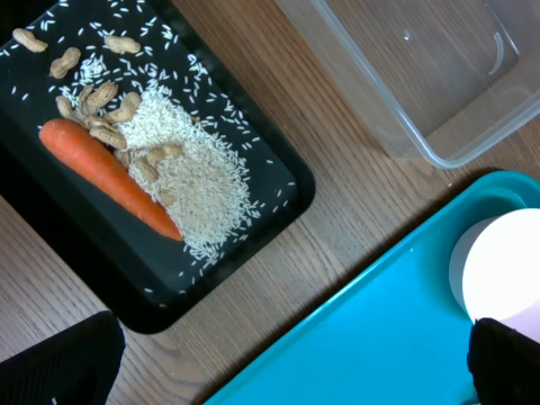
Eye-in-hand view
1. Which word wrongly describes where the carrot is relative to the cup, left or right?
right
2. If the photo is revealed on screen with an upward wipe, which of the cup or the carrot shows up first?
the cup
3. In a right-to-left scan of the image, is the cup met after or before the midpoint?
before
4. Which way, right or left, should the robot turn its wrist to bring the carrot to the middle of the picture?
left
